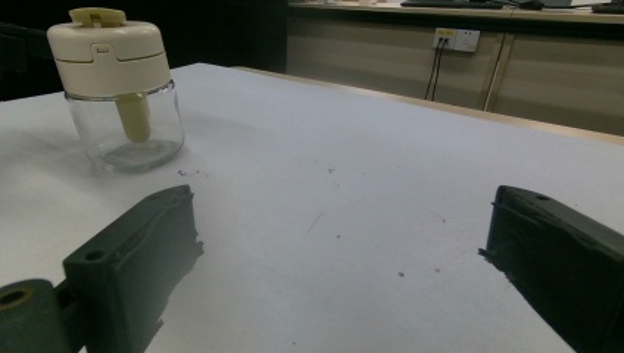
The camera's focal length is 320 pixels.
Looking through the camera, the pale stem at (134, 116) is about 26 centimeters away.
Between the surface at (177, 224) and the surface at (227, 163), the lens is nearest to the surface at (177, 224).
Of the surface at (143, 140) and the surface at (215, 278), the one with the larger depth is the surface at (143, 140).
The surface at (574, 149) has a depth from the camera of 33 centimeters.
